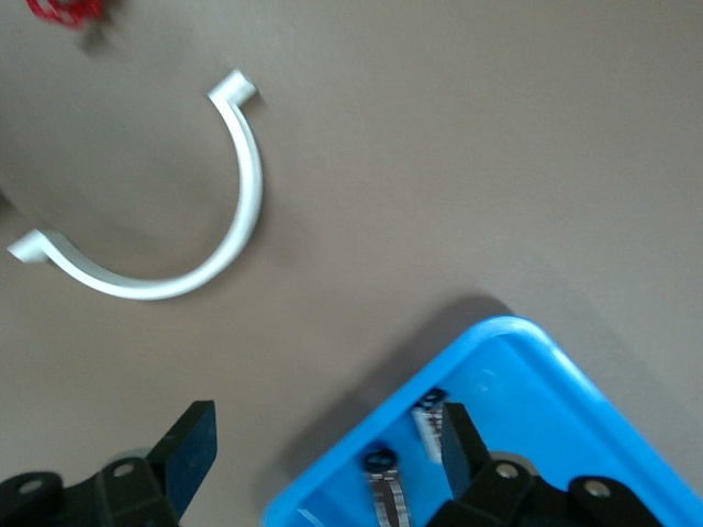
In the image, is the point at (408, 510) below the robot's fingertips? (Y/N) Y.
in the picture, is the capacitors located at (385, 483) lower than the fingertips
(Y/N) Y.
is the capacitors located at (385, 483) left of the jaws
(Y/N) N
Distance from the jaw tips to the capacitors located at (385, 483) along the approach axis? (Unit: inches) The capacitors located at (385, 483) is 5.6 inches ahead.
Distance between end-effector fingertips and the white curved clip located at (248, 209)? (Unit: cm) Roughly 16.4 centimeters.
